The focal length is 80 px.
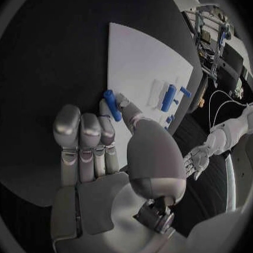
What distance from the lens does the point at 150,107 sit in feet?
0.712

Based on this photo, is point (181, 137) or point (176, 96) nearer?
point (176, 96)

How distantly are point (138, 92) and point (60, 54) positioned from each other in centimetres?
14.5

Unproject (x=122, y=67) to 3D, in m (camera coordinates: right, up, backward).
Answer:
(-0.005, 0.073, -0.110)

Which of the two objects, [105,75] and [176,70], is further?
[176,70]

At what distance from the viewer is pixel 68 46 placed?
5.7cm

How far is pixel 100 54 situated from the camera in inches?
3.33

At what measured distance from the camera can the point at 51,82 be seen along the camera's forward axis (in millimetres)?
64

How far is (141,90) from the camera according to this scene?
0.162 metres

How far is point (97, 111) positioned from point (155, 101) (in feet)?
0.495

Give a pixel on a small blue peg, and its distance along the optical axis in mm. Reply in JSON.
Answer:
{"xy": [111, 105], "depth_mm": 128}

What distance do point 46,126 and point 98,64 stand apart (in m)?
0.111

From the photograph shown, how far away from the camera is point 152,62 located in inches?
5.33

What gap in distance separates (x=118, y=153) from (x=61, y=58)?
9.92 inches

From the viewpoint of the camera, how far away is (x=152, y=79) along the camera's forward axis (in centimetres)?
16.2

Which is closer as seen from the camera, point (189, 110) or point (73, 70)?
point (73, 70)

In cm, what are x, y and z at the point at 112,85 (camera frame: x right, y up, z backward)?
(-2.1, 5.3, -11.8)

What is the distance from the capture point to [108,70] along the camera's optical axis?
10.1 centimetres
